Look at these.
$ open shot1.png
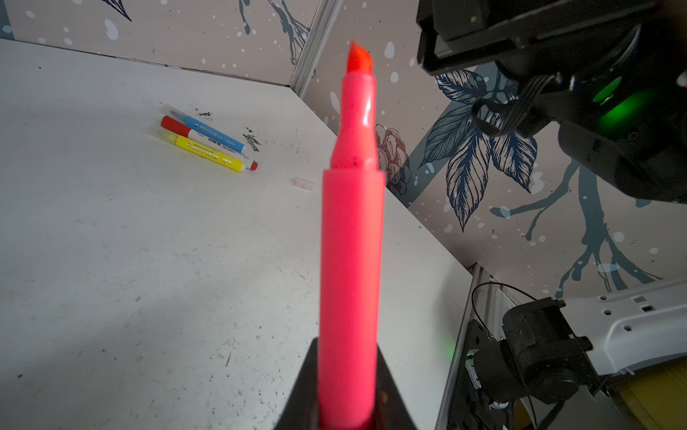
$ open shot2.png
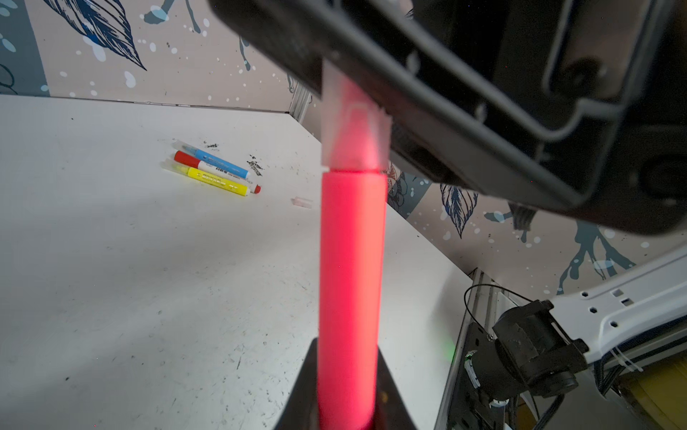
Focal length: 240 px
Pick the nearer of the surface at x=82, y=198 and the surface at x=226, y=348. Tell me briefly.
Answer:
Looks like the surface at x=226, y=348.
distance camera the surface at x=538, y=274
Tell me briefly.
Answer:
Roughly 0.560m.
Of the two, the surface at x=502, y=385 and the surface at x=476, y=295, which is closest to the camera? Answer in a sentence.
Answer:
The surface at x=502, y=385 is nearer.
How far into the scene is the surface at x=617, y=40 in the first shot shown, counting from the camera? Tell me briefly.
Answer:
Looks like 0.107m.
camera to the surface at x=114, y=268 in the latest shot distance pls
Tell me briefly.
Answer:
Roughly 0.260m from the viewpoint.
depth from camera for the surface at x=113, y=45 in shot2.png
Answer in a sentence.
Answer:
Its depth is about 0.437m.
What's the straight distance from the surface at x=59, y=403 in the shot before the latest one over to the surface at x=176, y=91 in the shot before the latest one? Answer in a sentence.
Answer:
I get 0.440m.
